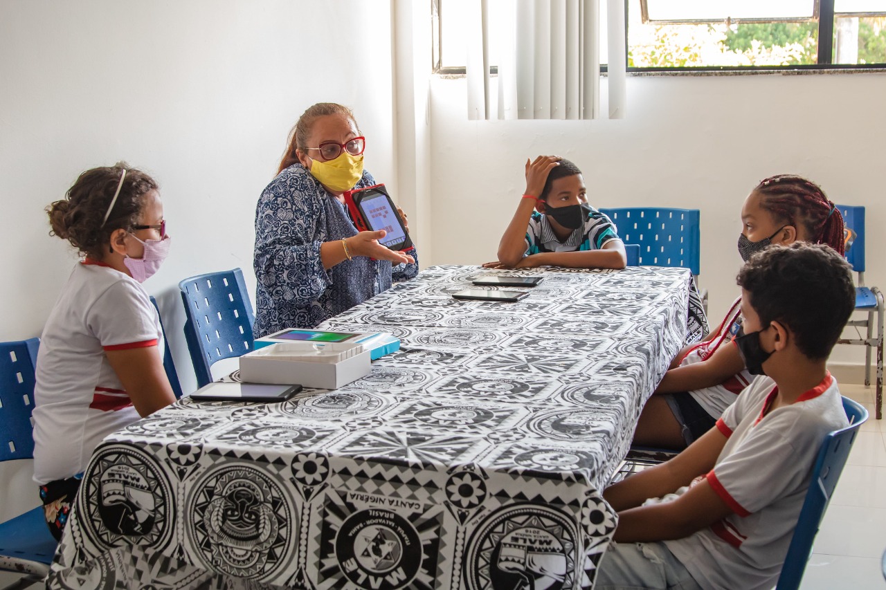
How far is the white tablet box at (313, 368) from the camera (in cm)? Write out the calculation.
Endpoints: (239, 365), (370, 365)
Real size ≈ 25.8 cm
Apparent size = 370 - 239 = 131 px
Focal length ≈ 840 px
Distance = focal length × real size / apparent size = 840 × 25.8 / 131 = 165.4 cm
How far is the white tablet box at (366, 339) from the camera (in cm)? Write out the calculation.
Endpoints: (254, 340), (400, 346)
Real size ≈ 32.2 cm
Apparent size = √((400 - 254)² + (346 - 340)²) = 146 px
Distance = focal length × real size / apparent size = 840 × 32.2 / 146 = 185.3 cm
